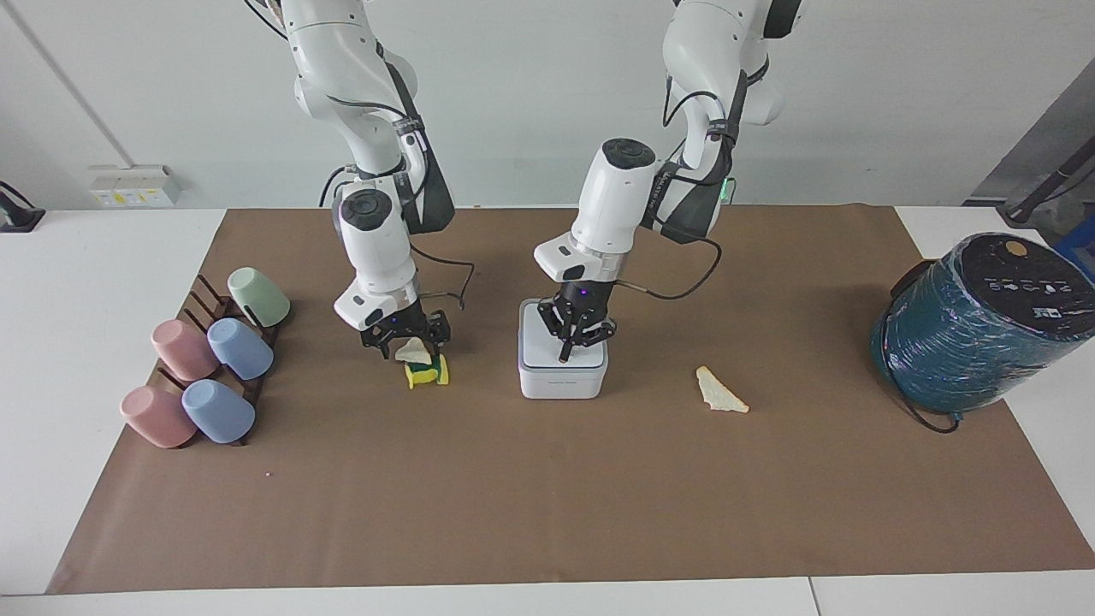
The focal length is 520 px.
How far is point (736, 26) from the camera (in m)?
0.72
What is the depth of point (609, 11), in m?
1.50
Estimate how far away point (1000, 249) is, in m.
0.84
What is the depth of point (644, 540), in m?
0.82
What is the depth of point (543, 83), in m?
1.67
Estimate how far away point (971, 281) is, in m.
0.81
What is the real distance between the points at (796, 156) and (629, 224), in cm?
157.7
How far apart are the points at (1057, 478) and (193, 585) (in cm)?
140.3
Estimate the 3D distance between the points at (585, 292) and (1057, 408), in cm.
94.7
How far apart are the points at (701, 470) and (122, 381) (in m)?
1.05
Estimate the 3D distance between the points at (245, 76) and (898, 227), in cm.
185.7
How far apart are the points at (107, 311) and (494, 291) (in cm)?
76.8
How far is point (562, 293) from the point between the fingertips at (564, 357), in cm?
13.7
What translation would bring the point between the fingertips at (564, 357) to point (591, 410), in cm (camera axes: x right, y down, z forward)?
5.2, 10.3, 8.0
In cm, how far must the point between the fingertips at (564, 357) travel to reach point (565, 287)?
15.0
